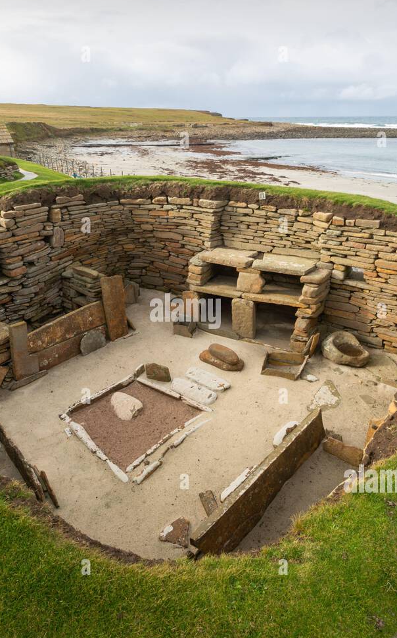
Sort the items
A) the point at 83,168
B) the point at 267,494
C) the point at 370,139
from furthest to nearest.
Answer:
the point at 370,139 > the point at 83,168 > the point at 267,494

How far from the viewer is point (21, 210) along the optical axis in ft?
37.4

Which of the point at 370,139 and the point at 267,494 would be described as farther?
the point at 370,139

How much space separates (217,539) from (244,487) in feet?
2.92

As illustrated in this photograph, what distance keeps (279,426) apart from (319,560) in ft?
14.5

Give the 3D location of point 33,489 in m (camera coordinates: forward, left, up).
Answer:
(6.57, 2.81, -2.89)

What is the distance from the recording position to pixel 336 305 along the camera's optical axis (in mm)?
12014

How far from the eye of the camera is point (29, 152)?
139 feet

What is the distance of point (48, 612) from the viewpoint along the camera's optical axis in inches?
138

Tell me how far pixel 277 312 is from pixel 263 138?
66341 mm

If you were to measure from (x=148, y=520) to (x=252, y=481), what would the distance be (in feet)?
6.44

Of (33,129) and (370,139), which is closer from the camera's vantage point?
(33,129)

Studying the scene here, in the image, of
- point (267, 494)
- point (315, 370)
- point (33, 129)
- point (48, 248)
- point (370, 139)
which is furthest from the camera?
point (370, 139)

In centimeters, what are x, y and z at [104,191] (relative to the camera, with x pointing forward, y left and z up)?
(1408, 325, 439)

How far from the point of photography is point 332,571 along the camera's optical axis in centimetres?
392

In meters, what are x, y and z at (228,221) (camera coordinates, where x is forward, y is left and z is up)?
(13.60, -0.98, 3.19)

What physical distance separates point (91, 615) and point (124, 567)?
53 centimetres

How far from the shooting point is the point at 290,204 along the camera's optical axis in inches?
501

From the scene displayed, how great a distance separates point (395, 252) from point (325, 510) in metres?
8.29

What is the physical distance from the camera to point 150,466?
7339 millimetres

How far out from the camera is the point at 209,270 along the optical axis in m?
13.0

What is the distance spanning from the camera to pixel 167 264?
14.6m

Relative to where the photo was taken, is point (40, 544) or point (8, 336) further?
point (8, 336)
